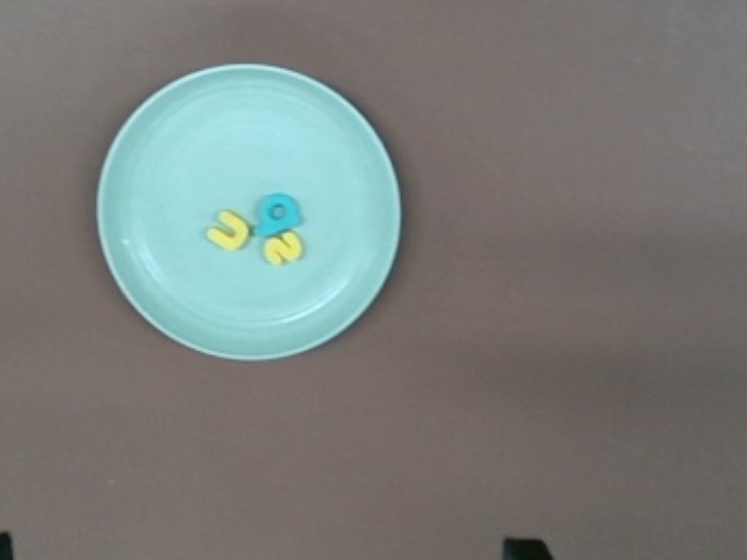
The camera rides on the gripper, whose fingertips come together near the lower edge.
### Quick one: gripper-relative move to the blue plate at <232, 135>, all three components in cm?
4.4 centimeters to the left / 9.4 centimeters up / 40.2 centimeters forward

